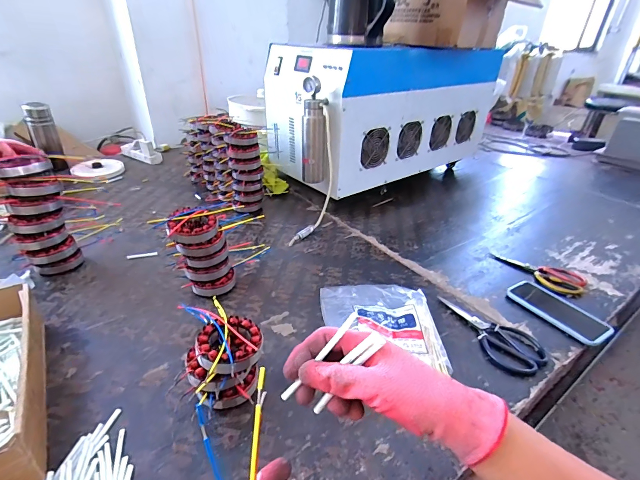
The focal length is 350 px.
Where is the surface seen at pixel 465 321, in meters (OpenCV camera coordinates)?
(0.268, 0.150, 0.638)

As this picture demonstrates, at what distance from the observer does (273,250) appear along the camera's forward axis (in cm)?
82.9

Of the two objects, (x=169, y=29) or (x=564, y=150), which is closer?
(x=169, y=29)

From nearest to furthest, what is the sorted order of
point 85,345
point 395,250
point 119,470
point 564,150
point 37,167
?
point 119,470 → point 85,345 → point 37,167 → point 395,250 → point 564,150

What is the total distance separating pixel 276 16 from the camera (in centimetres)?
155.2

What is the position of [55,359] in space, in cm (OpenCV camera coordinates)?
(-40.6, 18.4, 53.2)

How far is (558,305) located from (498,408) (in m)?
0.548

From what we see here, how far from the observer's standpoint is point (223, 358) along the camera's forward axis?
17.24 inches

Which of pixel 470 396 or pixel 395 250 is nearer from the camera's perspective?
pixel 470 396

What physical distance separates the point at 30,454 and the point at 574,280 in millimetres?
953

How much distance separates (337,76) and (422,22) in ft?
1.046

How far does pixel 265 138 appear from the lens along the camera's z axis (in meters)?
1.159

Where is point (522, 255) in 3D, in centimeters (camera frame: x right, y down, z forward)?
(50.0, 3.8, 85.8)

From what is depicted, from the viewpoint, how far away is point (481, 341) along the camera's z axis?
59.5cm

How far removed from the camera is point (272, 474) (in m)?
0.262

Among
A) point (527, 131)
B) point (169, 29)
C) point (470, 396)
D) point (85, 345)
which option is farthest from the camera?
point (527, 131)

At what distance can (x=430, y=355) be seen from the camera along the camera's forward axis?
0.556 metres

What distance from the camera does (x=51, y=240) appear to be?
687 millimetres

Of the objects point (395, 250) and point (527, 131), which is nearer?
point (395, 250)

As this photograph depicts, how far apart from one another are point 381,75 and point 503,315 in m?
0.843

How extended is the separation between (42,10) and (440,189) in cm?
179.5

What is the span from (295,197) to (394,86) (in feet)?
1.664

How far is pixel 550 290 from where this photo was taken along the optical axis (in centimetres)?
72.1
